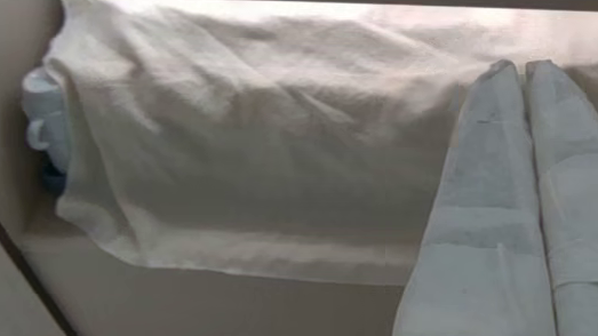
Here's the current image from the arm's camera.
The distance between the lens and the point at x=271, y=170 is 95.5 cm.
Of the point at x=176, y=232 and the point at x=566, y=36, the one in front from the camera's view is the point at x=566, y=36.
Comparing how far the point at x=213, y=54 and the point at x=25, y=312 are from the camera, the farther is the point at x=25, y=312.
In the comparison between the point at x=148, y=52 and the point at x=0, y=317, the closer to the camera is the point at x=148, y=52.
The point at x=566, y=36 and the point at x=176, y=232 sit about 55.0 cm from each other.
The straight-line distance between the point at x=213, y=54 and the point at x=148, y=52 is 7.9 cm.
